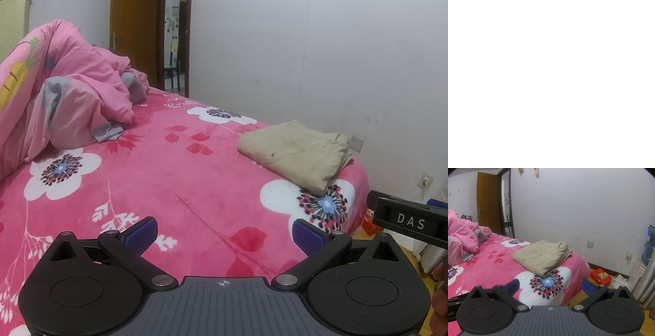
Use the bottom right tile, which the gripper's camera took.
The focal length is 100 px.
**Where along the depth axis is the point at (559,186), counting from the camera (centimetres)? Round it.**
roughly 104 centimetres

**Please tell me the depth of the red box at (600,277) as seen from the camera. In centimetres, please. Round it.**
roughly 97 centimetres

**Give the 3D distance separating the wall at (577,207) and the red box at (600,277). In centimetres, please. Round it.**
roughly 88 centimetres

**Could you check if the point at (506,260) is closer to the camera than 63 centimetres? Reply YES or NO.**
YES

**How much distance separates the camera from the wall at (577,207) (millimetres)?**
roughly 1038 millimetres

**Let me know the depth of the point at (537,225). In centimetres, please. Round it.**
roughly 157 centimetres

